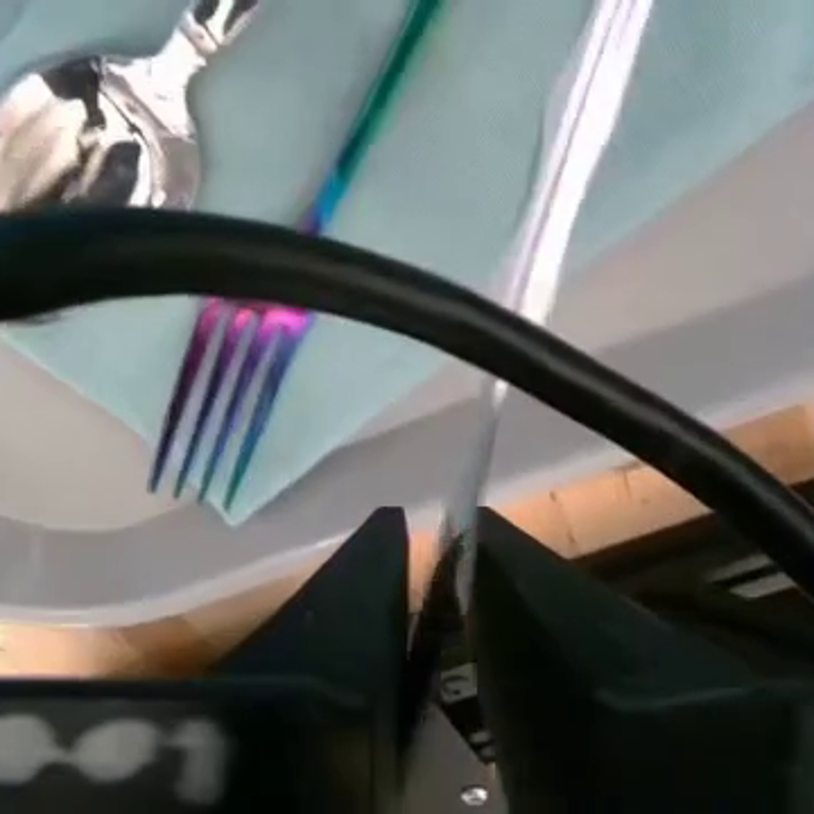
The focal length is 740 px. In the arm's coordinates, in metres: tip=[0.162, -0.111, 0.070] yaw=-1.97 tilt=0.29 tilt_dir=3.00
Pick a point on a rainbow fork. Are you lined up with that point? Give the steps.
Rainbow fork: pixel (256, 360)
Spot straight below the gripper: (389, 289)
Offset right in the picture ≈ -0.034 m
Offset up in the picture ≈ -0.019 m
Picture right, in the arm's axes = (cos(yaw), sin(yaw)) = (cos(-1.97), sin(-1.97)) = (-0.389, -0.921)
Picture up, in the arm's axes = (-sin(yaw), cos(yaw)) = (0.921, -0.389)
Move = offset right × picture right + offset up × picture up = -0.034 × (-0.389, -0.921) + (-0.019) × (0.921, -0.389) = (-0.004, 0.039) m
Target = tip + move = (0.162, -0.111) + (-0.004, 0.039) = (0.158, -0.072) m
Length of the move = √((-0.004)² + 0.039²) = 0.039 m
Lined up (within 0.02 m)? 0.039 ≥ 0.02, so no
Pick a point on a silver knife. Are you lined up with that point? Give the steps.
Silver knife: pixel (552, 204)
Spot straight below the gripper: (389, 289)
Offset right in the picture ≈ 0.037 m
Offset up in the picture ≈ 0.020 m
Picture right, in the arm's axes = (cos(yaw), sin(yaw)) = (cos(-1.97), sin(-1.97)) = (-0.389, -0.921)
Picture up, in the arm's axes = (-sin(yaw), cos(yaw)) = (0.921, -0.389)
Move = offset right × picture right + offset up × picture up = 0.037 × (-0.389, -0.921) + 0.020 × (0.921, -0.389) = (0.004, -0.042) m
Target = tip + move = (0.162, -0.111) + (0.004, -0.042) = (0.166, -0.153) m
Length of the move = √(0.004² + (-0.042)²) = 0.042 m
Lined up (within 0.02 m)? 0.042 ≥ 0.02, so no
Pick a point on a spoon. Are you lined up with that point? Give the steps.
Spoon: pixel (87, 136)
Spot straight below the gripper: (389, 289)
Offset right in the picture ≈ -0.061 m
Offset up in the picture ≈ 0.039 m
Picture right, in the arm's axes = (cos(yaw), sin(yaw)) = (cos(-1.97), sin(-1.97)) = (-0.389, -0.921)
Picture up, in the arm's axes = (-sin(yaw), cos(yaw)) = (0.921, -0.389)
Move = offset right × picture right + offset up × picture up = -0.061 × (-0.389, -0.921) + 0.039 × (0.921, -0.389) = (0.060, 0.041) m
Target = tip + move = (0.162, -0.111) + (0.060, 0.041) = (0.222, -0.070) m
Length of the move = √(0.060² + 0.041²) = 0.073 m
Lined up (within 0.02 m)? 0.073 ≥ 0.02, so no
